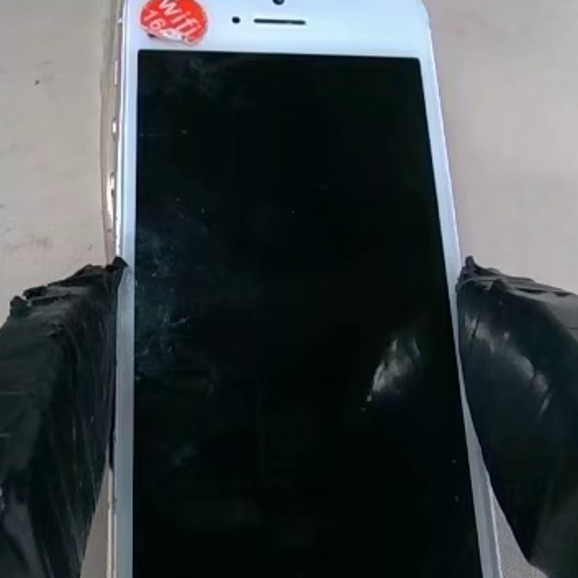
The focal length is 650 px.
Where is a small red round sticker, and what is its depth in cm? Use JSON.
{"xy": [172, 15], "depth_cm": 11.8}
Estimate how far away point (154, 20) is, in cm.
11.7
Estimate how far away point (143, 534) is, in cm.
8.7
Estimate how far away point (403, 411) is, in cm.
9.4
